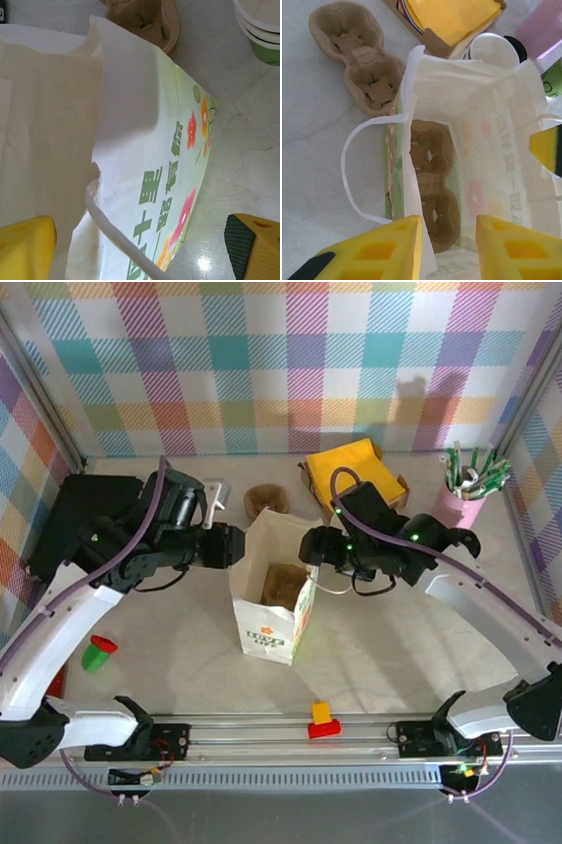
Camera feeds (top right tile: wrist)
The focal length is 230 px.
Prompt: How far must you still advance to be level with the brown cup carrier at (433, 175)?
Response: 25.0 cm.

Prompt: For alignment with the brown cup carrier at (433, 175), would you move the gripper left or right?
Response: Left.

